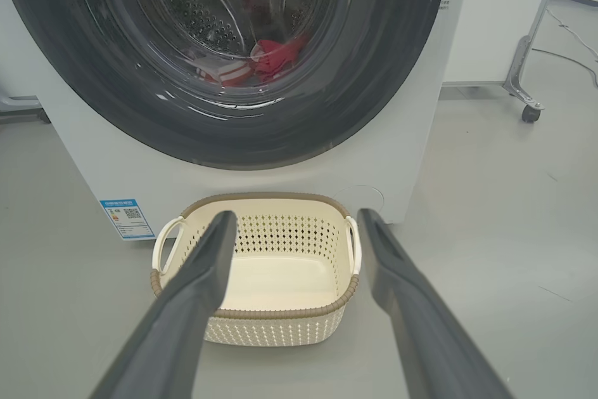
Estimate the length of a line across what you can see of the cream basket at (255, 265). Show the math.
Actual span ≈ 22.7 cm
Edges: (255, 193), (255, 346)
Span in pixels = 346 − 193 = 153 px
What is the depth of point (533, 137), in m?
0.906
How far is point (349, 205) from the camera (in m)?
0.568
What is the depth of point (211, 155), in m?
0.425
